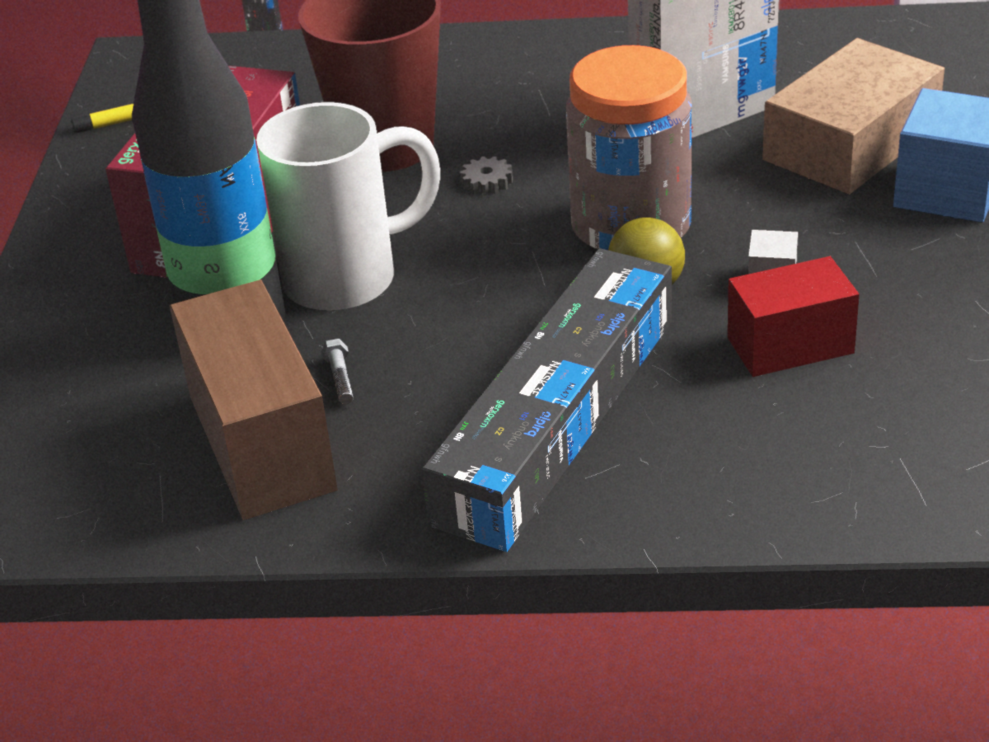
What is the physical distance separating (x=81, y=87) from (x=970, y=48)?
0.604 m

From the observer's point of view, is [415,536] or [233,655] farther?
[233,655]

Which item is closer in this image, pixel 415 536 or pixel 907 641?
pixel 415 536

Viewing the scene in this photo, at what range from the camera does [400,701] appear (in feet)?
6.155

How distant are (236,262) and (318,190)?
0.058 metres

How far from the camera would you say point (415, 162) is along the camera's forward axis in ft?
3.640

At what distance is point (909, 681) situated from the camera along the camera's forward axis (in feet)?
6.073

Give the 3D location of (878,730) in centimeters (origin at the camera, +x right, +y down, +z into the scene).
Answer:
(39.3, 36.7, 180.4)

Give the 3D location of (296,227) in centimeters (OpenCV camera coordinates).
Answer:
(-10.8, -7.8, 96.5)

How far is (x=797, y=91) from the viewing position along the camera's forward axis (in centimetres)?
106.6

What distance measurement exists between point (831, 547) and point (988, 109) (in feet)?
1.074

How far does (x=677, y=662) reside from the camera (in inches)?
74.49

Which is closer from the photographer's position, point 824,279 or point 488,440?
point 488,440

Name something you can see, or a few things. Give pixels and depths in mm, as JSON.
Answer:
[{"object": "box", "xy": [547, 400], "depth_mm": 863}, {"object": "block", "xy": [792, 316], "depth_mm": 908}]

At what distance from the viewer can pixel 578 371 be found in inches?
34.58

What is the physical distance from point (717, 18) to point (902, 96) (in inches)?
4.73

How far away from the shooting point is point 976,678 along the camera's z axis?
184.8 cm

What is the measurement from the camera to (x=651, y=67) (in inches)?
38.49
